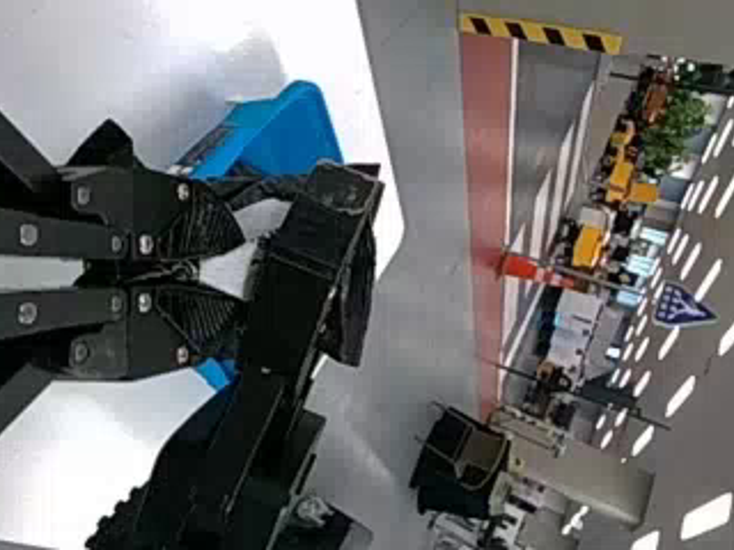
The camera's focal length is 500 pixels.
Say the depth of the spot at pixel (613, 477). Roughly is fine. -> 6.3 meters.
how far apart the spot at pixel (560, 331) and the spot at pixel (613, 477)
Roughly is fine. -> 2.6 meters.
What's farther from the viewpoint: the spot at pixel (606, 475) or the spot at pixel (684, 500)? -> The spot at pixel (606, 475).
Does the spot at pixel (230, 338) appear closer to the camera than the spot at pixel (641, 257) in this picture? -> Yes.
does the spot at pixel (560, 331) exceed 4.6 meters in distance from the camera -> Yes.
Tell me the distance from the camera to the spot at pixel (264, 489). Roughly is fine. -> 0.2 meters.
